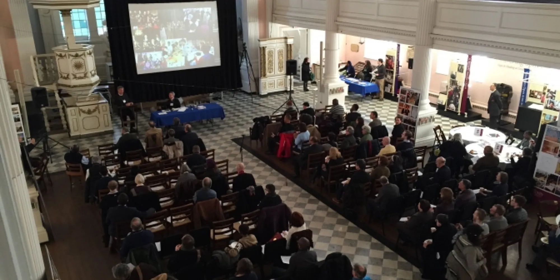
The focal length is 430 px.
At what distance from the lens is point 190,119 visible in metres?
12.6

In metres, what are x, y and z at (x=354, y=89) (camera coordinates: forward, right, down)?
(16.22, 2.81, -1.89)

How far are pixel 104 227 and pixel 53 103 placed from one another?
8726mm

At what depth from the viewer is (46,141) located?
417 inches

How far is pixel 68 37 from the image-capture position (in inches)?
439

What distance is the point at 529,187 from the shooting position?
818 cm

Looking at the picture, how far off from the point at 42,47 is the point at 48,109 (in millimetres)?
4136

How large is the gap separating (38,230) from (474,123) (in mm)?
12083

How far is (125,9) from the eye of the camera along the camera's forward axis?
13461 mm

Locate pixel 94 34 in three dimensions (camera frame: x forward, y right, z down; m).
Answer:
(16.53, -7.07, -4.04)

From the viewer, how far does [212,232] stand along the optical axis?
6652 millimetres

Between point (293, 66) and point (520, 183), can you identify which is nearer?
point (520, 183)

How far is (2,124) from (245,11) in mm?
14758

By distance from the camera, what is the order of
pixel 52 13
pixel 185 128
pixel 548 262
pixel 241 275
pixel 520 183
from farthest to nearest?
pixel 52 13 > pixel 185 128 > pixel 520 183 > pixel 548 262 > pixel 241 275

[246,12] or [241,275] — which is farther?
[246,12]

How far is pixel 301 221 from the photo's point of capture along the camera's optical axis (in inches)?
238

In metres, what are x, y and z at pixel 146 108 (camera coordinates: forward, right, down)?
(15.14, -4.66, -1.09)

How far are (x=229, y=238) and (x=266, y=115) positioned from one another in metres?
7.92

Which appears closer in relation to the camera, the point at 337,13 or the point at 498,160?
the point at 498,160

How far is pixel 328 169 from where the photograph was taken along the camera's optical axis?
28.0ft

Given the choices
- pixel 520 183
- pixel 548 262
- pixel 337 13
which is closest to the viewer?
pixel 548 262

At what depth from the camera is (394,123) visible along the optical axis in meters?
13.6

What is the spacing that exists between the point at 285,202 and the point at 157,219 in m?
2.93
